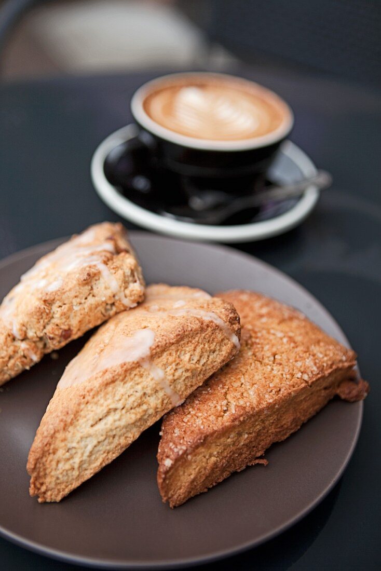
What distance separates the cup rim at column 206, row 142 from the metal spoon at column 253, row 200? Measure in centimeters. 4.7 centimeters
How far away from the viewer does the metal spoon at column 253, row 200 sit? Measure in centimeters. 50.8 centimeters
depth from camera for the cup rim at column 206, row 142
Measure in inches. 19.3 inches
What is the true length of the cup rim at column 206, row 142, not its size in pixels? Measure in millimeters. 97 millimeters
